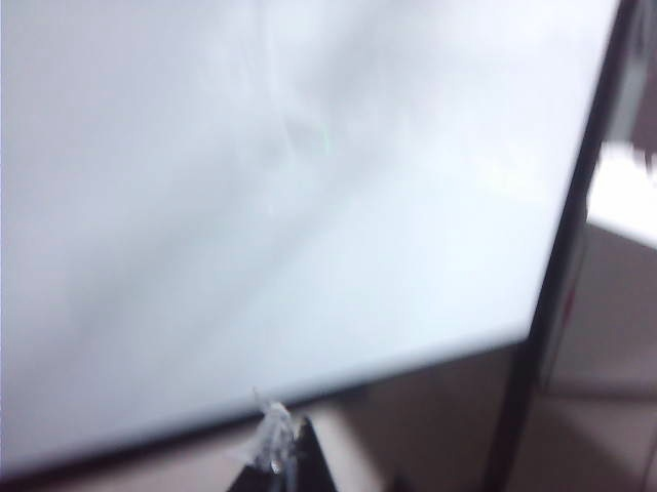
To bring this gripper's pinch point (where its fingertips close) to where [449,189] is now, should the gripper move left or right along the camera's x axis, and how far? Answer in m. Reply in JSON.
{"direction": "right", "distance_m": 0.143}

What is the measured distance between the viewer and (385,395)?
161.0 cm

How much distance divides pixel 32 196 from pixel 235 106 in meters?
0.169

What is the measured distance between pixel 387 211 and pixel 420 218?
51mm

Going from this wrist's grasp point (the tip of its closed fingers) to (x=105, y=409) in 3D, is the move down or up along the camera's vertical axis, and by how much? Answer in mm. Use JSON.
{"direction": "down", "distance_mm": 120}

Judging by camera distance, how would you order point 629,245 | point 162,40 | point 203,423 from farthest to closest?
point 629,245
point 203,423
point 162,40

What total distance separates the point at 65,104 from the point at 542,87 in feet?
1.650

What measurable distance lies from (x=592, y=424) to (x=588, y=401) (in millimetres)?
118

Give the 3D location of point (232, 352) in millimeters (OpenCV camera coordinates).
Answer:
(-111, 112, 496)

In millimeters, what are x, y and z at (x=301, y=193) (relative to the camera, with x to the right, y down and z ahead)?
(-36, -54, 461)

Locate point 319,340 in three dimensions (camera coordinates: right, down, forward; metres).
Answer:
(-0.021, 0.110, 0.547)

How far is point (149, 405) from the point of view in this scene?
0.474m

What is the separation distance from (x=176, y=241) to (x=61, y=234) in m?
0.088

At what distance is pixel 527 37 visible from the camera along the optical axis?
0.516m

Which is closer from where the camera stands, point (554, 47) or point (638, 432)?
point (554, 47)

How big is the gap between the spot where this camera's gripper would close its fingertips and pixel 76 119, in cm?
33.0

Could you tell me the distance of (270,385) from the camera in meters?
0.535

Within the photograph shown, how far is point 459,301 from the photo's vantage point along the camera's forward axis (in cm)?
64.0

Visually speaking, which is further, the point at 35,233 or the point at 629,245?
the point at 629,245

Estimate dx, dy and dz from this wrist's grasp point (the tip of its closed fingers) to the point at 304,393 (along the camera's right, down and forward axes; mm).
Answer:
(-30, 137, 464)

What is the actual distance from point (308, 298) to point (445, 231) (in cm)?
19.3

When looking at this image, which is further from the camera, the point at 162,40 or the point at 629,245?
the point at 629,245

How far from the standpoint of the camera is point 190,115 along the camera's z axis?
37.5cm

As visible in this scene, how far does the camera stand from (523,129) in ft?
1.888

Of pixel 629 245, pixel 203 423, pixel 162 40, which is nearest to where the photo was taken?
pixel 162 40

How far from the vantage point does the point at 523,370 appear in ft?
2.592

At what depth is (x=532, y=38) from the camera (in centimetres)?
52.0
